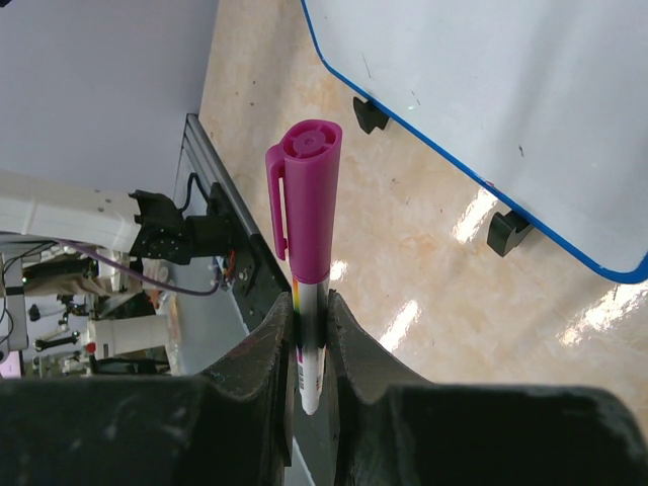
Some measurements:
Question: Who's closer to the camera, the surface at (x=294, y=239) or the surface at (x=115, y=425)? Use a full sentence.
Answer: Comparing the surface at (x=294, y=239) and the surface at (x=115, y=425), the smaller distance from the camera belongs to the surface at (x=115, y=425).

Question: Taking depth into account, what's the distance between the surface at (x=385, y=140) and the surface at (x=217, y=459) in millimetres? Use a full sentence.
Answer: Measured point to point, the surface at (x=385, y=140) and the surface at (x=217, y=459) are 316 mm apart.

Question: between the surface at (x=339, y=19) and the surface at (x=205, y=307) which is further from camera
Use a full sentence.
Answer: For the surface at (x=339, y=19) versus the surface at (x=205, y=307), the deeper object is the surface at (x=205, y=307).

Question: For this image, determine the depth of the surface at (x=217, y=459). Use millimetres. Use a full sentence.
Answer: The distance from the camera to the surface at (x=217, y=459) is 41 mm.

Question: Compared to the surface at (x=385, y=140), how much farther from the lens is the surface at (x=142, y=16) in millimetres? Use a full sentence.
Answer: Relative to the camera, the surface at (x=142, y=16) is deeper than the surface at (x=385, y=140) by 298 mm.

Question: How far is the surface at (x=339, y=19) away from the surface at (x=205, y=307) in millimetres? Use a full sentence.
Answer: distance from the surface at (x=339, y=19) to the surface at (x=205, y=307) is roughly 566 mm

